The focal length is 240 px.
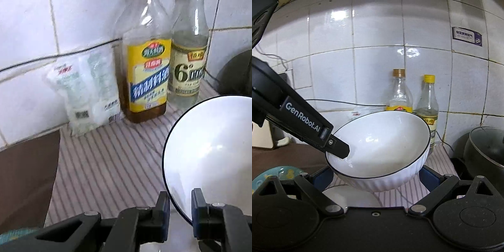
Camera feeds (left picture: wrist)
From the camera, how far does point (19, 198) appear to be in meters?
0.35

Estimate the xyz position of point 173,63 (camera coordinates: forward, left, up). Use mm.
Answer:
(412, -83, 112)

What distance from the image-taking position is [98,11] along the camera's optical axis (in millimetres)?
341

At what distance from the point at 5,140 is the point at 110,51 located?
10.33 inches

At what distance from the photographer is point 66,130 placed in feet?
1.47

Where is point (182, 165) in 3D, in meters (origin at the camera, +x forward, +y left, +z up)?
(0.169, -0.041, -0.029)

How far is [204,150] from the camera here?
18.2 cm

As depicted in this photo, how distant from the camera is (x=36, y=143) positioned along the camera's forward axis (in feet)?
1.41

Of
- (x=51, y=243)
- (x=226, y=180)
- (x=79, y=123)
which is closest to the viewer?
(x=51, y=243)

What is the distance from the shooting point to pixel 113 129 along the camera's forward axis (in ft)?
1.44

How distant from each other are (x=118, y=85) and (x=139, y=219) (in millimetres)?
355

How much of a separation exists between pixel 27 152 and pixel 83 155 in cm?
11.2

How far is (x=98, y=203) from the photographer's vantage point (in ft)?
1.12

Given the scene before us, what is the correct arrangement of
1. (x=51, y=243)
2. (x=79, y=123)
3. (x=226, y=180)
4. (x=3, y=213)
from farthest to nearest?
1. (x=79, y=123)
2. (x=3, y=213)
3. (x=226, y=180)
4. (x=51, y=243)

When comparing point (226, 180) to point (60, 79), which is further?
point (60, 79)

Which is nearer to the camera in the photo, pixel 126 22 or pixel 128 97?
pixel 126 22

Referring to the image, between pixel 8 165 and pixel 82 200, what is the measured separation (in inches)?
6.54

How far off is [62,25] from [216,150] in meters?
0.29

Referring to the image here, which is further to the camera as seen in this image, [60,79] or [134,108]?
[134,108]

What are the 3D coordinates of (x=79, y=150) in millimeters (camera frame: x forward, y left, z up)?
(412, 83, -42)

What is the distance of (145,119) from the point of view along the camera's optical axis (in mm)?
446

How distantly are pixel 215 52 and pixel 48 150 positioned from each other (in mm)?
404

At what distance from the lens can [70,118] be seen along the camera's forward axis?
41.2 centimetres
